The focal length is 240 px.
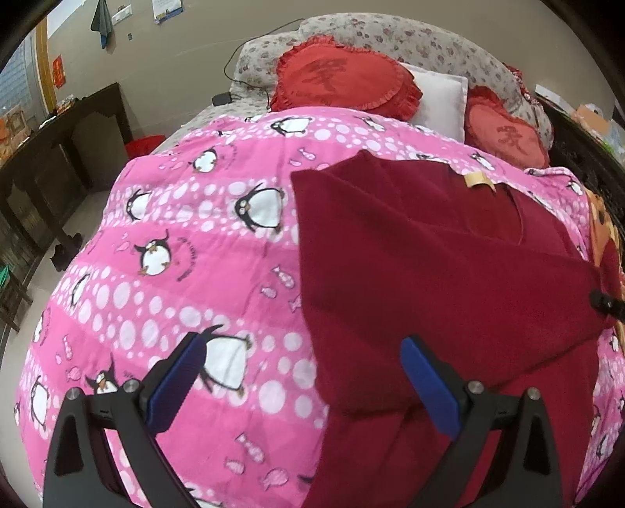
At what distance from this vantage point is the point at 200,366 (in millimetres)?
101

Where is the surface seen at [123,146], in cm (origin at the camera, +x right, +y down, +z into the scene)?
(-124.8, -83.9, 116.4)

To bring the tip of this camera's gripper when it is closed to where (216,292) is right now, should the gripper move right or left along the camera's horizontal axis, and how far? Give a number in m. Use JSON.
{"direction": "left", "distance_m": 0.071}

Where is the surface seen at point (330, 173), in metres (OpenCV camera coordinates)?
(0.021, -0.069, 0.168)

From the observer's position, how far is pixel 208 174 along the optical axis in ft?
0.795

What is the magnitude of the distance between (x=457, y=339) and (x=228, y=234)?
212 mm

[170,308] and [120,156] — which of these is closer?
[170,308]

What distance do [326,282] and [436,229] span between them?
109 mm

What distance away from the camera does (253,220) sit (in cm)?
22.3

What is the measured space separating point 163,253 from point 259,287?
0.342ft

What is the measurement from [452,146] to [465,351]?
0.319m

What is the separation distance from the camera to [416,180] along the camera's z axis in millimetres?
196

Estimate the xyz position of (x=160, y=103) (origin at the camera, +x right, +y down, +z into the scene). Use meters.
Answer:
(-0.836, -0.967, 0.983)

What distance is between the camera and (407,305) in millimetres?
147

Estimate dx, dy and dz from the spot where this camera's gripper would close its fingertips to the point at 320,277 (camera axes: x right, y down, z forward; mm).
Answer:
(12, -28, 23)

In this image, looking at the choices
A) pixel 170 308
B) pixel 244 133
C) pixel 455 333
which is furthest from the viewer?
pixel 244 133

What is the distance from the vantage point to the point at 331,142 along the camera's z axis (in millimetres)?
250

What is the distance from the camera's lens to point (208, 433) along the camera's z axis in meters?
0.129

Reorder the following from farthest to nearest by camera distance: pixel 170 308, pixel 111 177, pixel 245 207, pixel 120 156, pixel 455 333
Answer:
1. pixel 111 177
2. pixel 120 156
3. pixel 245 207
4. pixel 170 308
5. pixel 455 333

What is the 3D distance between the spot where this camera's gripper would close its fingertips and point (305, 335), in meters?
0.049

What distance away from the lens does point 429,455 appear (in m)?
0.109

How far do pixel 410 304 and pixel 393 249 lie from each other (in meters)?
0.040

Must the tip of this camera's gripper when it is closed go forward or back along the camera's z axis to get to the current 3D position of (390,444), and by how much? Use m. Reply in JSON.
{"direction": "back", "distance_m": 0.020}

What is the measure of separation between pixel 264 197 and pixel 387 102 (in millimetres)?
484

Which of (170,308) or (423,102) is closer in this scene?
(170,308)

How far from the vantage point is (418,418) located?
0.126 m
